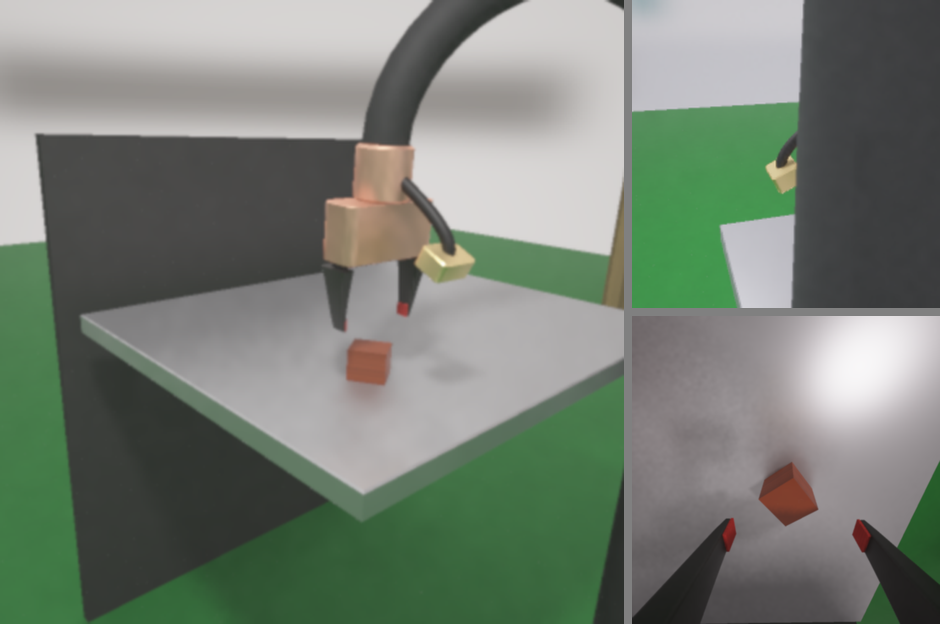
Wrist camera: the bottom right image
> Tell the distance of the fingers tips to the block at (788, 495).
Around 32 mm.
